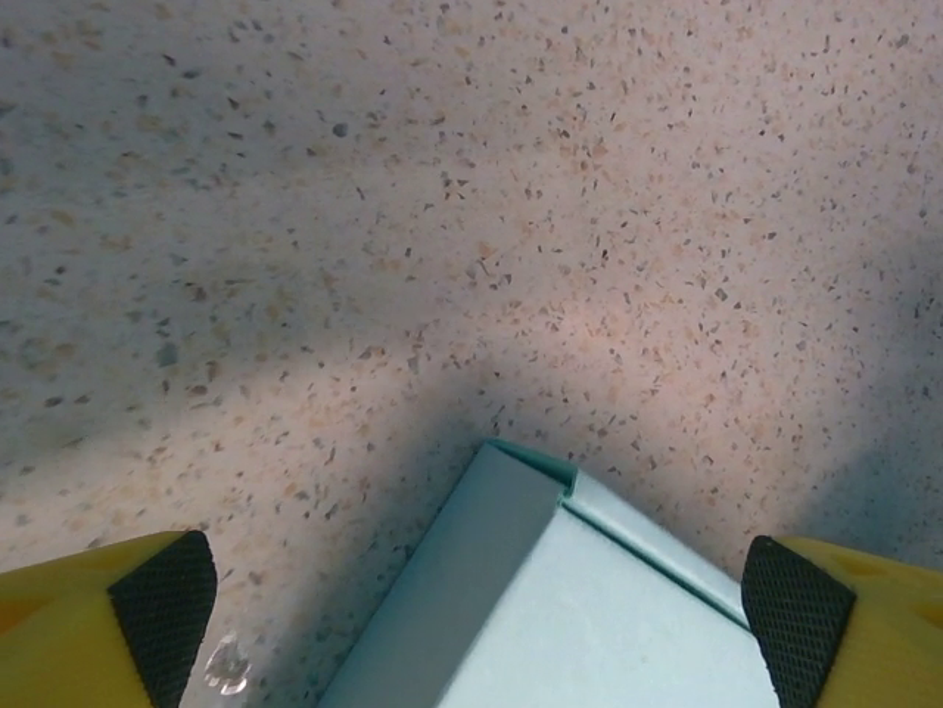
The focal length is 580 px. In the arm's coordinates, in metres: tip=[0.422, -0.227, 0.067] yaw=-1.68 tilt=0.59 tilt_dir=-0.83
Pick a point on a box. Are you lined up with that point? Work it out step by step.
Box: at (541, 593)
Where the gripper would land: (393, 483)
Offset right in the image ~ 0.020 m
Offset up in the image ~ -0.015 m
Image right, in the arm's axes = (cos(yaw), sin(yaw)) = (cos(-1.68), sin(-1.68)) = (-0.109, -0.994)
Image up, in the arm's axes = (-sin(yaw), cos(yaw)) = (0.994, -0.109)
Move = offset right * image right + offset up * image up = 0.020 * (-0.109, -0.994) + (-0.015) * (0.994, -0.109) = (-0.017, -0.018) m
Target = tip + move = (0.422, -0.227) + (-0.017, -0.018) = (0.405, -0.245) m
Distance to move = sqrt((-0.017)**2 + (-0.018)**2) = 0.025 m
Lined up (within 0.02 m)? 0.025 >= 0.02, so no
